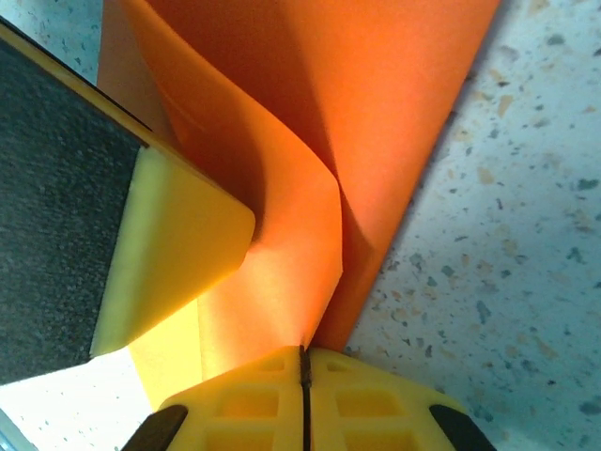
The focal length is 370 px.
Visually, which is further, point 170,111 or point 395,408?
point 170,111

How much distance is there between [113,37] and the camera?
99 mm

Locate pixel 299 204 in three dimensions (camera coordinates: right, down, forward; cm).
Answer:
(-0.1, -0.5, 8.0)

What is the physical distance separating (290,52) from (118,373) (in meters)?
0.135

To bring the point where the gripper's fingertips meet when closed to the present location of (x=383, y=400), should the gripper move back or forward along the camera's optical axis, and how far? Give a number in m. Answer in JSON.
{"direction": "back", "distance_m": 0.023}

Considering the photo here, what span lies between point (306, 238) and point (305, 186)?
0.011 m

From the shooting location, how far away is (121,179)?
0.170 feet

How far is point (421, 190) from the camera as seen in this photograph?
0.230 ft

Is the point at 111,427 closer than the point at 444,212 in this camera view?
No

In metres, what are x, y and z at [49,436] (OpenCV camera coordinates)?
(-0.137, 0.112, 0.198)

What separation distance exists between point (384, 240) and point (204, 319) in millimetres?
59

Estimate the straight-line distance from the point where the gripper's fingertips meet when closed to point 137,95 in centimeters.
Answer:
8.5

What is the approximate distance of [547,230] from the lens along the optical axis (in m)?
0.061

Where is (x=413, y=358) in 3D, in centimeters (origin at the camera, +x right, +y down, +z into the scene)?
(2.4, 2.8, 7.9)

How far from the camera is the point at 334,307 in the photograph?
84 millimetres

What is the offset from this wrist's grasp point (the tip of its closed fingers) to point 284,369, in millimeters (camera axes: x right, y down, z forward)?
(-5, -5, -16)

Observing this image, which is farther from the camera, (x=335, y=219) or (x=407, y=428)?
(x=335, y=219)

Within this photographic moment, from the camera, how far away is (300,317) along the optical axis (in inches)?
3.43

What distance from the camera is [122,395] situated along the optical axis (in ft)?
0.481

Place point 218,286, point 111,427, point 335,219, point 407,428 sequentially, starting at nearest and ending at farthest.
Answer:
point 407,428 < point 335,219 < point 218,286 < point 111,427

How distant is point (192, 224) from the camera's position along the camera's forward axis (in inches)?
2.54

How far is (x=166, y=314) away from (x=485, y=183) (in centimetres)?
6.2

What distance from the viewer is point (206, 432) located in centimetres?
5.7

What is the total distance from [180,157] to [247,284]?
35mm

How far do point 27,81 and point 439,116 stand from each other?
0.197ft

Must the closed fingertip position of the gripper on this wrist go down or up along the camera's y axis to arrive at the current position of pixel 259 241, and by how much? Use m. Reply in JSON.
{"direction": "up", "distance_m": 0.032}

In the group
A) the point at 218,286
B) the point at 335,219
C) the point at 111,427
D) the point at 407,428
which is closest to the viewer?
the point at 407,428
